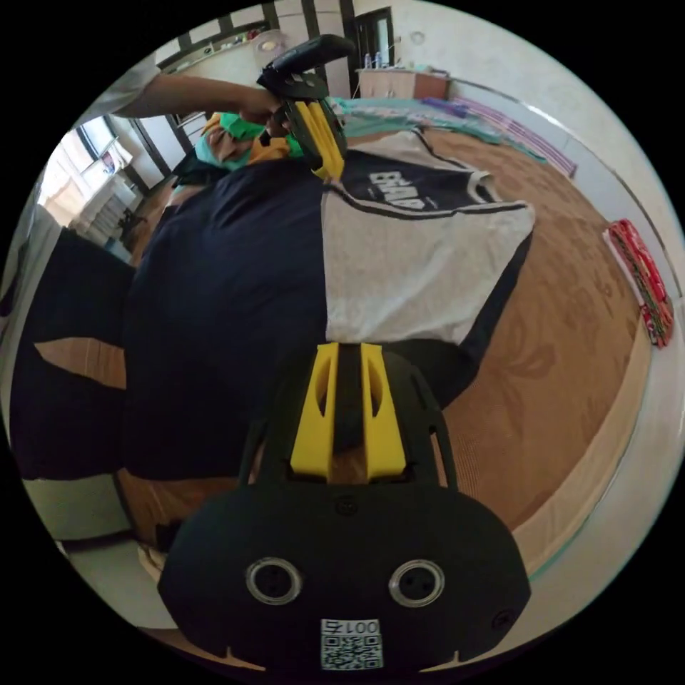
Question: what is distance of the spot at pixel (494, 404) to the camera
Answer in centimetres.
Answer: Looks like 20.1 cm.

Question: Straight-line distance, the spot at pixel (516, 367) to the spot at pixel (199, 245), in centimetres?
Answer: It's about 60.0 cm.

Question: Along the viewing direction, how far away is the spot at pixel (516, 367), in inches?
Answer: Depth: 8.3 in.

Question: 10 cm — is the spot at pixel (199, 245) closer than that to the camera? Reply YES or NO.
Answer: NO

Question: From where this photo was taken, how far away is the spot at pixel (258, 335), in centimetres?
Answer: Its depth is about 24.9 cm.

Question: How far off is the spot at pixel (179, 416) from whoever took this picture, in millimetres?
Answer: Approximately 215 mm.

